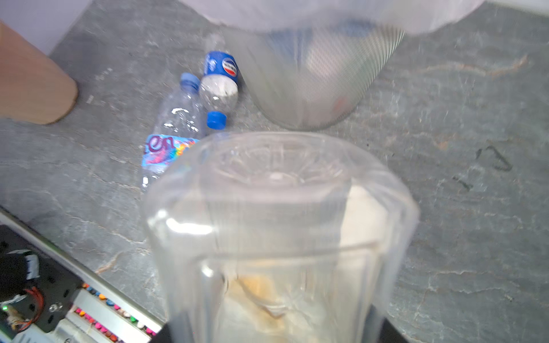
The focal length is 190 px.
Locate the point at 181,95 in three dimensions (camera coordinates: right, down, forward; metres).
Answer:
(-0.160, -0.108, 0.321)

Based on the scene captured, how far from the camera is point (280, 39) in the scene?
0.156 m

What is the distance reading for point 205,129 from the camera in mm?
314

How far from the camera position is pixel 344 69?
7.59 inches

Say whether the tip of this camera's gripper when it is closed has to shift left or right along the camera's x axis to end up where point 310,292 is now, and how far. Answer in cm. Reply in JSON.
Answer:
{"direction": "right", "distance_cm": 4.0}

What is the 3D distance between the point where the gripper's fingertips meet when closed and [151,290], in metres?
0.297

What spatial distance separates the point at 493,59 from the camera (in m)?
0.336

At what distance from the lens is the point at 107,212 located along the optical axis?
0.325 metres

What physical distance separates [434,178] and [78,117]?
647 millimetres

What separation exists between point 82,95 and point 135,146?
0.175 m

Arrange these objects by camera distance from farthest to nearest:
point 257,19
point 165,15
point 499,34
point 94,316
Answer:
point 165,15
point 499,34
point 94,316
point 257,19

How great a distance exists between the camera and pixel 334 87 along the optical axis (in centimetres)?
22.0

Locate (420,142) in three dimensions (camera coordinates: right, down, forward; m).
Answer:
(0.229, -0.034, 0.310)

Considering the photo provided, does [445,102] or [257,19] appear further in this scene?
[445,102]

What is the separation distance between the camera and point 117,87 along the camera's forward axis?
389 millimetres

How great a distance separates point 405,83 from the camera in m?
0.338

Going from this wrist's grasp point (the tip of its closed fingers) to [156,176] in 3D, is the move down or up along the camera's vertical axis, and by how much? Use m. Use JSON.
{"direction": "up", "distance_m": 0.035}

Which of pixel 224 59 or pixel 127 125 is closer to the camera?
pixel 224 59

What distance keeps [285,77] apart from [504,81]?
0.397 m

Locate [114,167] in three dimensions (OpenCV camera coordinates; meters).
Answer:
(-0.293, 0.004, 0.345)

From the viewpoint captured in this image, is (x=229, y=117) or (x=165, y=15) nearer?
(x=229, y=117)

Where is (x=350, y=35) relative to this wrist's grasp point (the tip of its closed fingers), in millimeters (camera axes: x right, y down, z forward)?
(59, -147, 59)

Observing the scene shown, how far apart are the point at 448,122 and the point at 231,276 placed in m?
0.408

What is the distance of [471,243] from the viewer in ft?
0.883

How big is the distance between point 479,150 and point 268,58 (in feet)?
1.151

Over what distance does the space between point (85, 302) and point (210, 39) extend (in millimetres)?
479

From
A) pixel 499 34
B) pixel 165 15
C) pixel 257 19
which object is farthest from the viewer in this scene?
pixel 165 15
